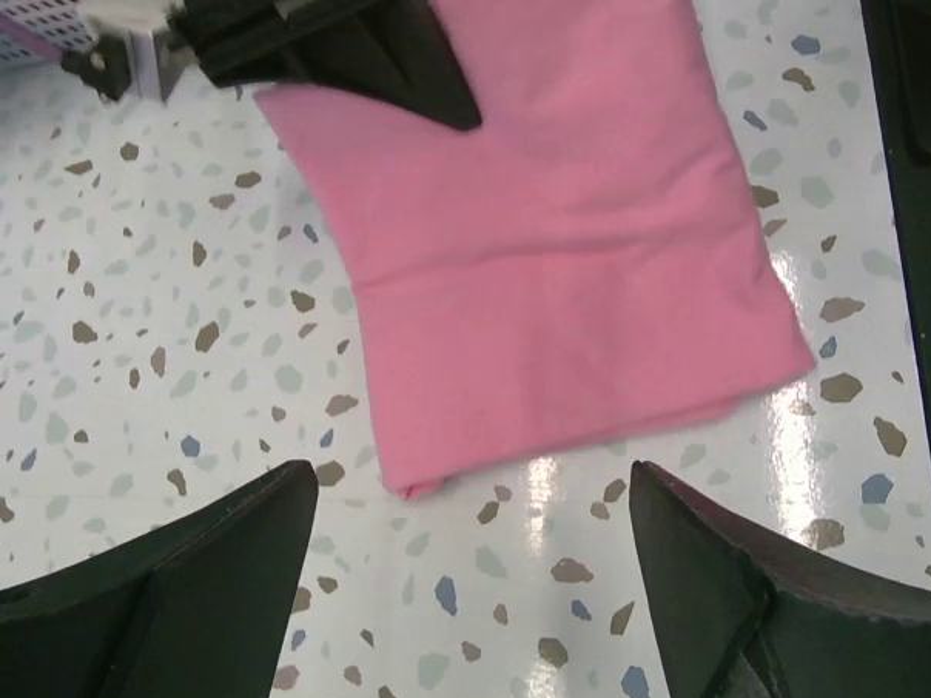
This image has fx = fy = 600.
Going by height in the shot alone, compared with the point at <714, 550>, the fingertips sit higher.
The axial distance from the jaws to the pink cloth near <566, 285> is 16 cm.
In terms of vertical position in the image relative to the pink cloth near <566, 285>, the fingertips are further down.
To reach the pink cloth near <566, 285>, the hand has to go right.
